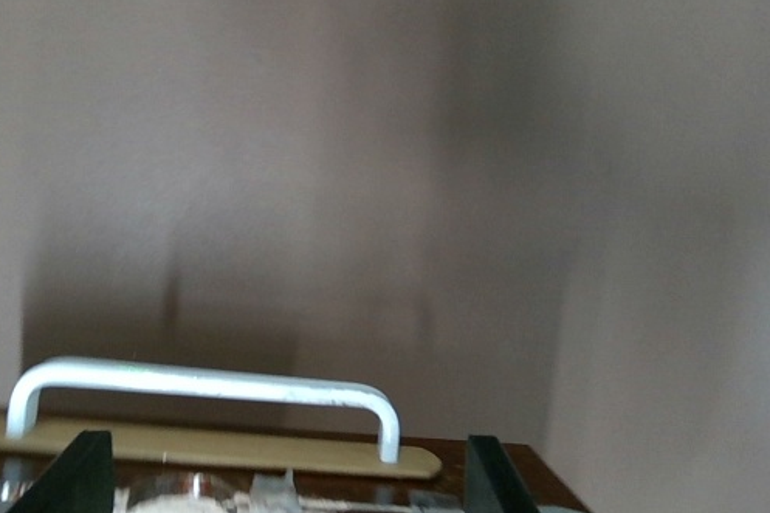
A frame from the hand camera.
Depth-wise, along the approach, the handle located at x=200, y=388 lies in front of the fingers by 10.1 cm.
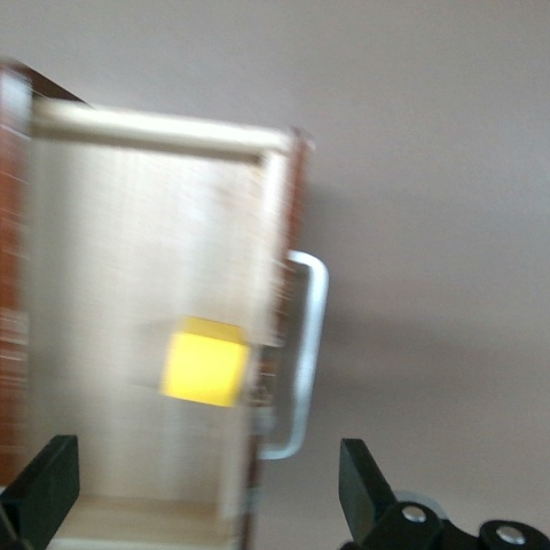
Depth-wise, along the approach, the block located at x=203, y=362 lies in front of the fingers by 15.1 cm.
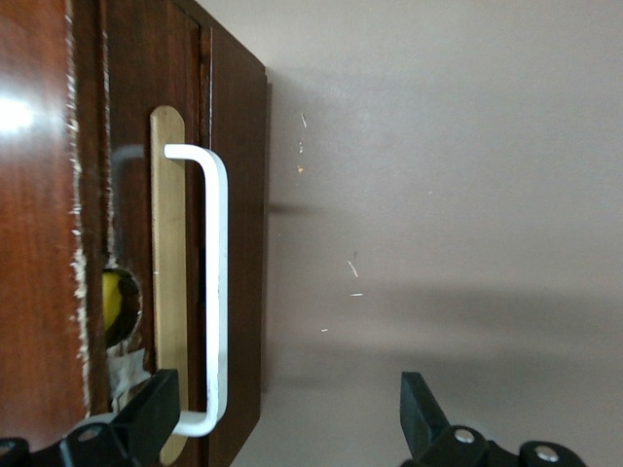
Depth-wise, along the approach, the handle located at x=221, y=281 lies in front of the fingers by 4.2 cm.
